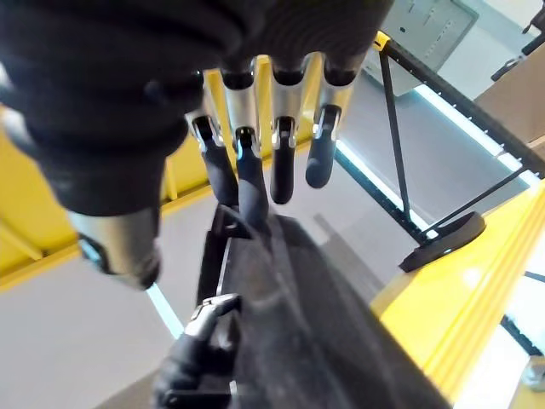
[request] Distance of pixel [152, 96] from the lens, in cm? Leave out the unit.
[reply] 6
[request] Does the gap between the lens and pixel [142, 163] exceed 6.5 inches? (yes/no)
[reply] No
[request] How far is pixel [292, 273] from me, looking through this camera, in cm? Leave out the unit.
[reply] 14
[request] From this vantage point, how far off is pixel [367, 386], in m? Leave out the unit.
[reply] 0.09
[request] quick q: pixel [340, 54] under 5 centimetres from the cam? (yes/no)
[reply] No
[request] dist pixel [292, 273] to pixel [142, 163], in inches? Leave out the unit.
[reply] 4
